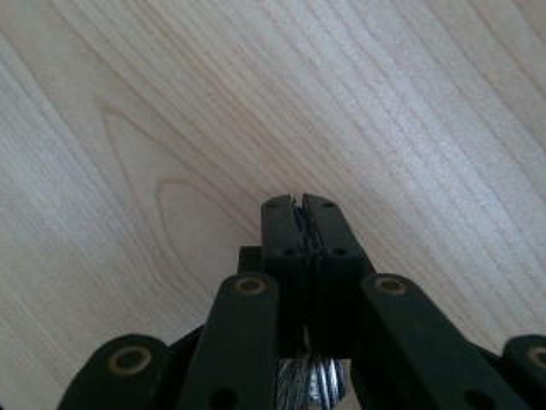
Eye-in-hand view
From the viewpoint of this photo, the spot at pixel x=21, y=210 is 12 centimeters away.
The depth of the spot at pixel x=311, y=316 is 8 centimeters.
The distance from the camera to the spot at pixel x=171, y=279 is 12 centimeters.
